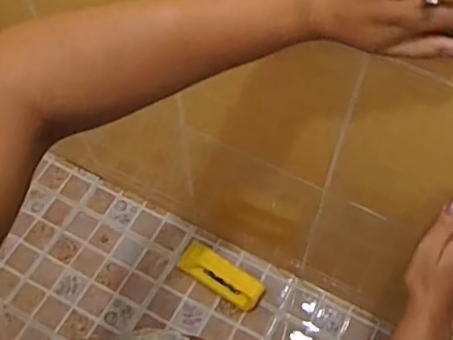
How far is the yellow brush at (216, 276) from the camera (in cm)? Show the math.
Edges: (184, 251), (259, 301)
True span parallel to the image plane ≈ 14.6 cm
Apparent span = √((259 − 184)² + (301 − 251)²) = 90 px
Focal length ≈ 570 px
Depth = focal length × true span ÷ apparent span = 570 × 14.6 ÷ 90 = 92.5 cm
